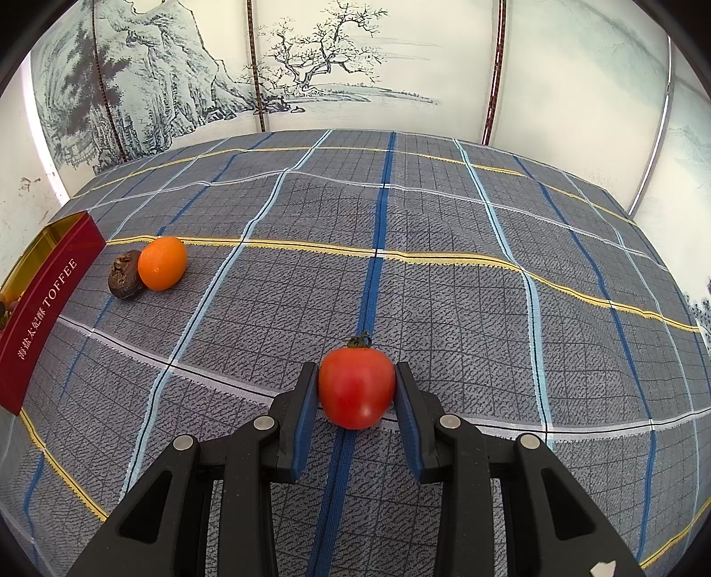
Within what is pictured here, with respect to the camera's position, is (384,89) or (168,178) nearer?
(168,178)

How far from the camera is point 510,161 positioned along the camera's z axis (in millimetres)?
329

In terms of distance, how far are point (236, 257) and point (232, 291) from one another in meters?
0.03

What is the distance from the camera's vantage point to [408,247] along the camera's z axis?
18.5 cm

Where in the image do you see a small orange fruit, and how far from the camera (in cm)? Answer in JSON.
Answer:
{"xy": [161, 262], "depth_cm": 14.9}

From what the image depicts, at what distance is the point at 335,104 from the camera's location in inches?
17.95

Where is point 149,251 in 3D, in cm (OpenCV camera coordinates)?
(-14.2, -3.5, 14.9)

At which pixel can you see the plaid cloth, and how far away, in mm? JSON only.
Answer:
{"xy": [489, 288], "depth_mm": 157}

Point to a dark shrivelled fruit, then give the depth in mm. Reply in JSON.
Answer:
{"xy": [126, 281], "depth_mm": 150}

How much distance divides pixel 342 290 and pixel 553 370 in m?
0.14

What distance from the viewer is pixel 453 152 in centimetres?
32.7

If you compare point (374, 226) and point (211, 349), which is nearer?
point (211, 349)

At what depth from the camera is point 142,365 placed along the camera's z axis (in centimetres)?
12.7

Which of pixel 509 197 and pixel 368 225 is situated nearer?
pixel 368 225

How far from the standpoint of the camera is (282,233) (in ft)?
0.65

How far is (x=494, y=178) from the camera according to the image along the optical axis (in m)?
0.28

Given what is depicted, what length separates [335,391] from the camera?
0.10 metres

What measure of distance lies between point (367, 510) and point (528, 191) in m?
0.35

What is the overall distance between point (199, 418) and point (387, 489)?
0.10 m

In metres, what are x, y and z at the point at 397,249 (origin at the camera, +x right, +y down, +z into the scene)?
(0.030, -0.036, 0.184)

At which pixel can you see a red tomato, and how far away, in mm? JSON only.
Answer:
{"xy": [357, 387], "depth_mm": 98}
